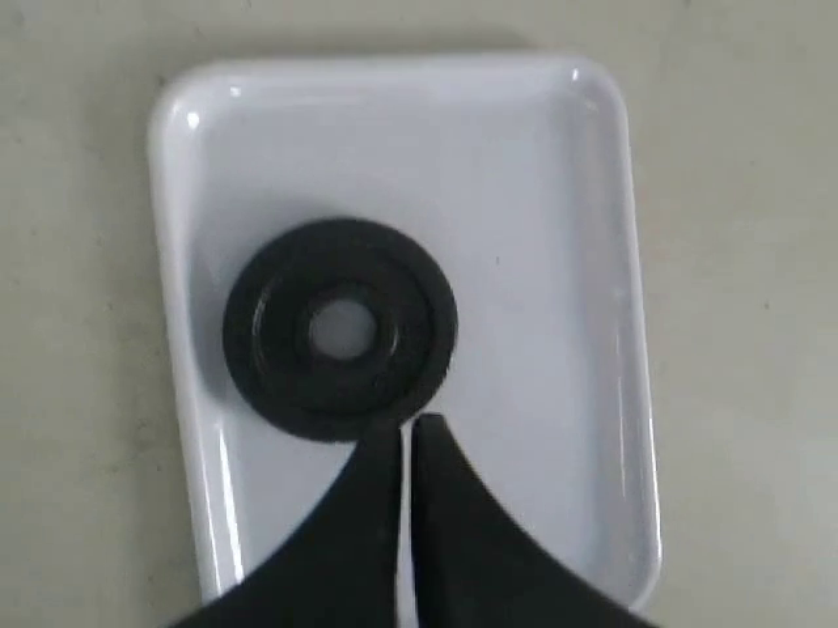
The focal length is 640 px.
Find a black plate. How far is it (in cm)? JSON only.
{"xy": [338, 329], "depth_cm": 25.6}
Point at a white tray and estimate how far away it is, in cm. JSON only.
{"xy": [550, 262], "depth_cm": 27.9}
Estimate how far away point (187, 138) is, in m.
0.245
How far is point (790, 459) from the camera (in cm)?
31.3
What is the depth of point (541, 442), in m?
0.282
